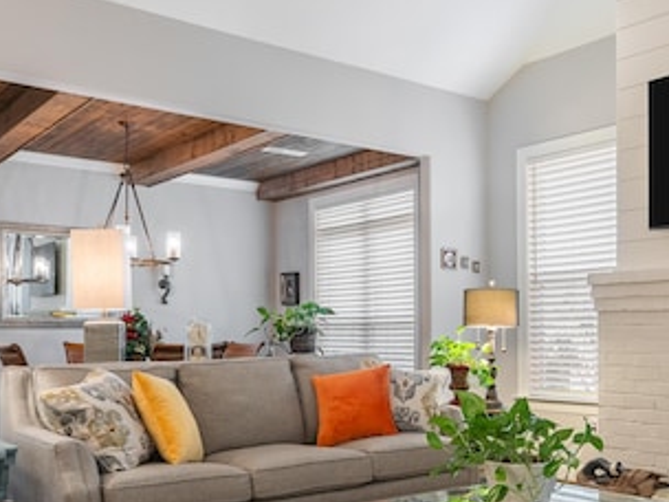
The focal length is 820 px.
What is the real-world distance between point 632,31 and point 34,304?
230 inches

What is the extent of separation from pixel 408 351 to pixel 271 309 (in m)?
2.37

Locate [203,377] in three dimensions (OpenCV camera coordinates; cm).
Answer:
(-64, 64, 416)

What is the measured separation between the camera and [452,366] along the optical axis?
18.6ft

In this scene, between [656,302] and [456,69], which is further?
[456,69]

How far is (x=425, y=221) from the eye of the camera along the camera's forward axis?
6319mm

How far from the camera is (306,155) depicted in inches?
314

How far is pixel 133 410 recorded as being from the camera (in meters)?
3.74

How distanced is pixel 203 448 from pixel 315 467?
578mm

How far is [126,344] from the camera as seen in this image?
502 centimetres

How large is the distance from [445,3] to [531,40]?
0.89 metres

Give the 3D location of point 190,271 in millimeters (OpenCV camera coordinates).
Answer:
(-1501, 240, 8977)

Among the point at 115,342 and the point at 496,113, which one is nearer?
the point at 115,342

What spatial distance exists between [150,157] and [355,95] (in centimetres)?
277

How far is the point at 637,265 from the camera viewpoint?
4482 millimetres

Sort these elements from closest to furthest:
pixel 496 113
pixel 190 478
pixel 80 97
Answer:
pixel 190 478 → pixel 80 97 → pixel 496 113

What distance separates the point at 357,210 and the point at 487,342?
8.95 ft

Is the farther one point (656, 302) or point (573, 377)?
point (573, 377)

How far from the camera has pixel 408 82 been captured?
6229 mm

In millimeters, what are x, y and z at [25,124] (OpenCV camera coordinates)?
(-2124, -862, 6141)

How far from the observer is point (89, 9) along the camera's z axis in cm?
487

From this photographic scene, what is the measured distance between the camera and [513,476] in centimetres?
237

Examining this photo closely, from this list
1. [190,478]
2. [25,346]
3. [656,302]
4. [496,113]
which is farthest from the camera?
[25,346]
